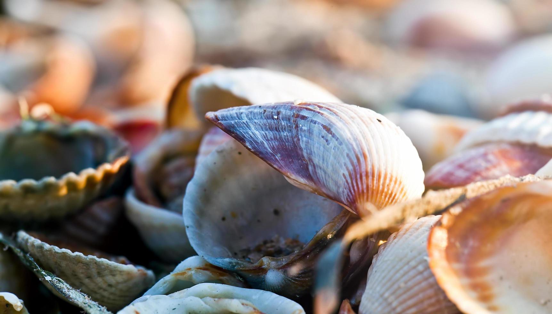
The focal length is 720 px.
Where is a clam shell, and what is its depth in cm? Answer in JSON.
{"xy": [330, 151], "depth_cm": 9.0}
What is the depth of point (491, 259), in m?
0.087
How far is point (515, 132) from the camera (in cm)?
11.5
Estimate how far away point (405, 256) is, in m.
0.088
